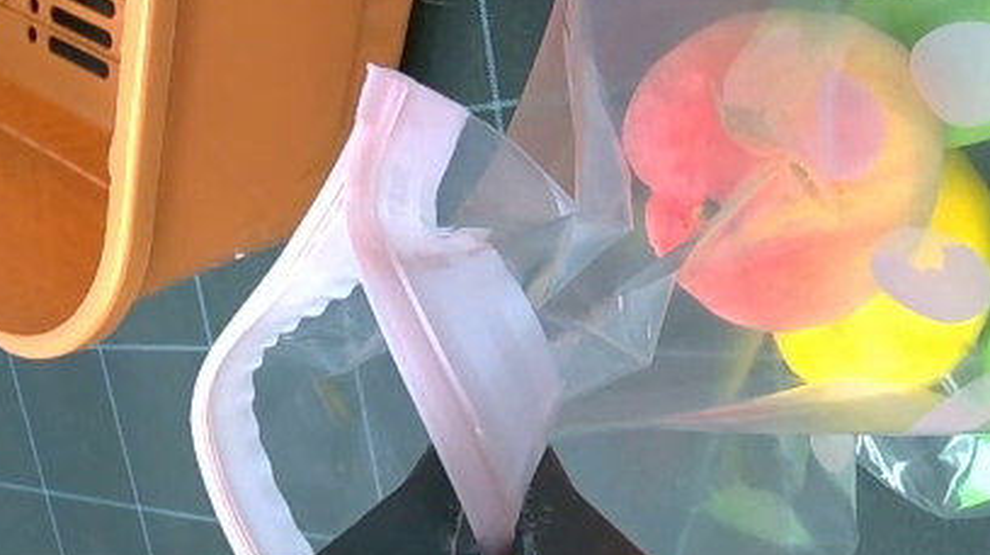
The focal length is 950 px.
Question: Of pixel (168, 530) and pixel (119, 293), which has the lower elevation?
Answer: Pixel (168, 530)

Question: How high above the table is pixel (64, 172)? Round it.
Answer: 3 in

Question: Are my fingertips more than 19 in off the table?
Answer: No

